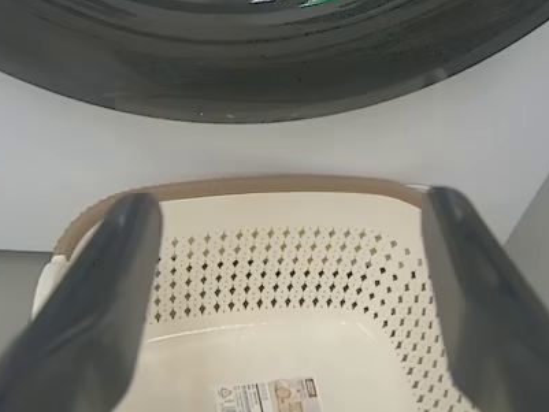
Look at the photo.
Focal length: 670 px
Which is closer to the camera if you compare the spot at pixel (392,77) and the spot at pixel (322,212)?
The spot at pixel (392,77)
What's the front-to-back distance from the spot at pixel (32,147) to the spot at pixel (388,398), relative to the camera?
7.5 centimeters
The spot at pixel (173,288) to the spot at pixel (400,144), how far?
21.3 centimeters
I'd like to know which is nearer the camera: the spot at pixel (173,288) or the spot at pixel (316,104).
The spot at pixel (316,104)
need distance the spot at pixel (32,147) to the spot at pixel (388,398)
33.7 centimeters
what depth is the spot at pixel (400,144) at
49.0 centimeters
